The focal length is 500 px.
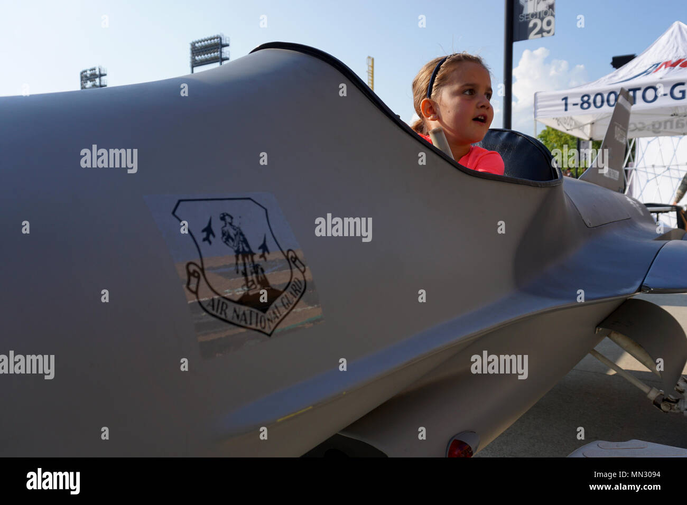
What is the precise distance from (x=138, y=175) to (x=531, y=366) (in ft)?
4.72

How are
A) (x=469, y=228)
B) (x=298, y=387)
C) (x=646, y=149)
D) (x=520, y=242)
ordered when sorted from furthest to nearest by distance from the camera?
(x=646, y=149) → (x=520, y=242) → (x=469, y=228) → (x=298, y=387)

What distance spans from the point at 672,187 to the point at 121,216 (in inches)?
682

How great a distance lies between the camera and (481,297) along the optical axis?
153 cm

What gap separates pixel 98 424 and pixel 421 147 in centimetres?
102

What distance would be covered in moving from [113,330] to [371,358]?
0.56 meters

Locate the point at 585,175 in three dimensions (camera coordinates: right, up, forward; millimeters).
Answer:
(1635, 523, 3396)

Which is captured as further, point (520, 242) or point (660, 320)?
point (660, 320)

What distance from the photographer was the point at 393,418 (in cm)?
132

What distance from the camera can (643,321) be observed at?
98.7 inches

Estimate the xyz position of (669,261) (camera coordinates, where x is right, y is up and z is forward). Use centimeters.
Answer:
(143, -4, 220)

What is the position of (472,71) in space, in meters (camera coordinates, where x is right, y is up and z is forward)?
(0.51, 0.71, 1.97)

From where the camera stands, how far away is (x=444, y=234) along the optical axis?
1424 mm

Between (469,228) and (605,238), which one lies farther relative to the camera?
(605,238)

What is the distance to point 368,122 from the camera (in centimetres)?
130

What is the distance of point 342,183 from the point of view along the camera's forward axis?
1.19 m

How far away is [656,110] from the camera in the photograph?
8.60 m

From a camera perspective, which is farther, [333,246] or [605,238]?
[605,238]

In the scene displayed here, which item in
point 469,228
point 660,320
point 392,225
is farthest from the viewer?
point 660,320

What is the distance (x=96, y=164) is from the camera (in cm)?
85

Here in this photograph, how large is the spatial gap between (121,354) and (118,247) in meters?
0.17

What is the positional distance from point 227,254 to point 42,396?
351 mm

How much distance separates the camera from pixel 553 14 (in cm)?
525
